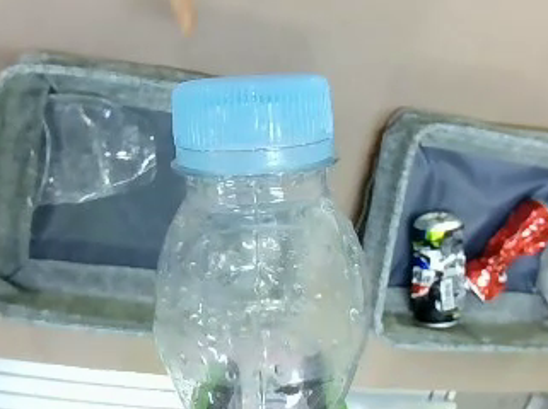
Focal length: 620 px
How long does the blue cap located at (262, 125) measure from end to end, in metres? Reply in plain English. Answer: 0.028 metres or so.
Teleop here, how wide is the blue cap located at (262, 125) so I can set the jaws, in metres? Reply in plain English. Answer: Probably around 0.017 metres.
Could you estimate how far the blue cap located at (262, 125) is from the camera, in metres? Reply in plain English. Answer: The camera is 0.102 metres from the blue cap located at (262, 125).
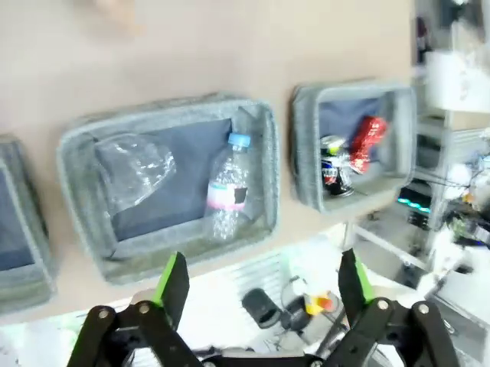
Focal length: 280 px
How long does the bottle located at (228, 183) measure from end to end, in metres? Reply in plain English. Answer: 0.175 metres or so.
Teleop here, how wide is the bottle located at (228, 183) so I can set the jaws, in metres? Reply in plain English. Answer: Probably around 0.061 metres.
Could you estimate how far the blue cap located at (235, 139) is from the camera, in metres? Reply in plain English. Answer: The camera is 0.414 metres from the blue cap located at (235, 139).
